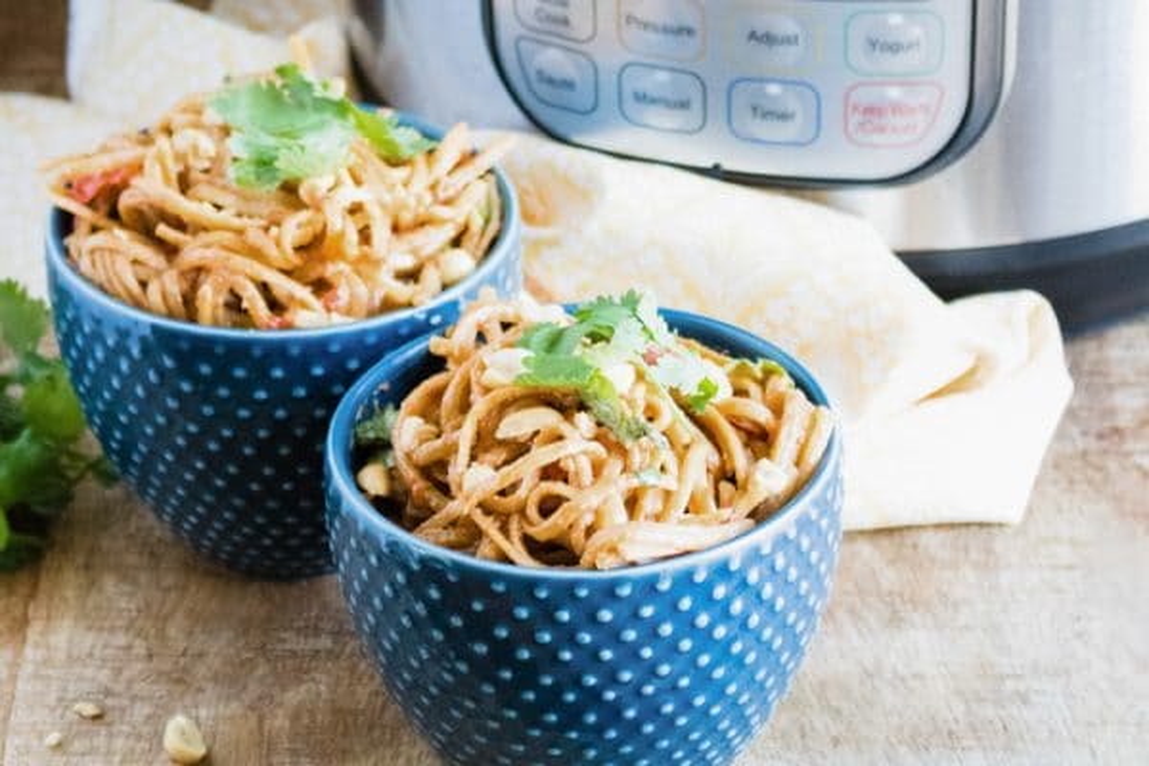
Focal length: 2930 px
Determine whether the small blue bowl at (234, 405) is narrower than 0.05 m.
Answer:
nope
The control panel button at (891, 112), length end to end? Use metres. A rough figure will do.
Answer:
Maybe 0.03 m.
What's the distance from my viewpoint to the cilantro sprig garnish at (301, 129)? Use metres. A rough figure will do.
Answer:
Estimated at 0.76 m.
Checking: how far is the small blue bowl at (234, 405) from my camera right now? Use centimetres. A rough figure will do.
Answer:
Approximately 73 cm.
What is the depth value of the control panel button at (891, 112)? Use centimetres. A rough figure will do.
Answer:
Close to 80 cm.
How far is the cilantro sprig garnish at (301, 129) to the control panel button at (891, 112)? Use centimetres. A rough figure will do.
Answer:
Estimated: 16 cm.
